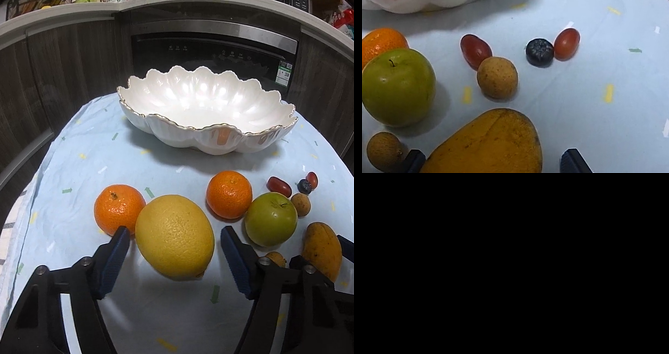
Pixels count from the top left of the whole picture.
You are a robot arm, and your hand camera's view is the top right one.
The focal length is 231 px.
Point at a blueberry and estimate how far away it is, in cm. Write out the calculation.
Pixel: (539, 52)
Opposite edges: (525, 52), (553, 52)
Size in pixels = 553 - 525 = 28 px
True size ≈ 2.0 cm
Depth = focal length × true size / size in pixels = 231 × 2.0 / 28 = 16.5 cm
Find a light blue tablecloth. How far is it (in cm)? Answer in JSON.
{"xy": [639, 94], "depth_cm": 14.1}
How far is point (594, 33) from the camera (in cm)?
18.4
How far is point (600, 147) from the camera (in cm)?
12.2
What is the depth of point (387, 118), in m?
0.120
